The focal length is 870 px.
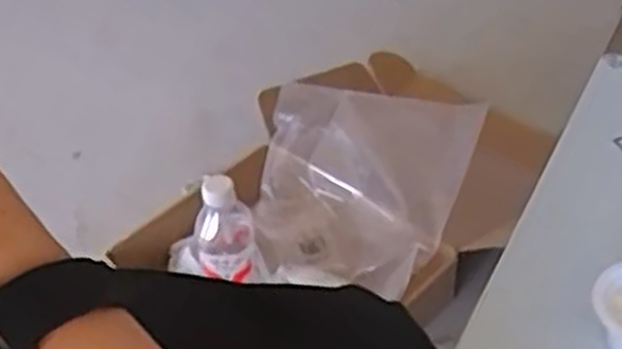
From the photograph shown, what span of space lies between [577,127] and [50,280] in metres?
0.368

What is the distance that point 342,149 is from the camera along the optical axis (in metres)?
1.103

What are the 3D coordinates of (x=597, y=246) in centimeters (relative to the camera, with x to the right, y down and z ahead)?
(15.9, 4.0, 47.5)

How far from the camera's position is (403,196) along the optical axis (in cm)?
103.6

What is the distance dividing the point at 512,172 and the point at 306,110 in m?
0.280

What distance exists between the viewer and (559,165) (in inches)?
20.81

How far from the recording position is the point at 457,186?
100.6 centimetres

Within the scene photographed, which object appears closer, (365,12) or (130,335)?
(130,335)

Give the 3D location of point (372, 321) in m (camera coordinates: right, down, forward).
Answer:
(0.030, 0.070, 0.414)

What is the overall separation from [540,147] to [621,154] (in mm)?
661

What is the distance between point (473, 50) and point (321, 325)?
1467 millimetres

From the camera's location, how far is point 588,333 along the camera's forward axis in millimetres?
434

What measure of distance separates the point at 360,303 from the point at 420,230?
590mm

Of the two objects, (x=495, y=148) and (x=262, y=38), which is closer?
(x=495, y=148)

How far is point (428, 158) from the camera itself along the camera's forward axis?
1.039 metres

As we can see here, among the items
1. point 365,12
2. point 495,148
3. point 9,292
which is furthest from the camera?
point 365,12

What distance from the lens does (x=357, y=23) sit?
1.788 metres

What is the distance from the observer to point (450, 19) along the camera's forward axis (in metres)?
1.734

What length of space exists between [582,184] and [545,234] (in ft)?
0.156

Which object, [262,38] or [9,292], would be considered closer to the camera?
[9,292]

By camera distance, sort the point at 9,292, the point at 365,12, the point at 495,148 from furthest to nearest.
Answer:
1. the point at 365,12
2. the point at 495,148
3. the point at 9,292

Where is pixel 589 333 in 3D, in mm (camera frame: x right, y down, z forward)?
(141, 81, 433)

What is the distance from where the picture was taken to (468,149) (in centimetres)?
101.4
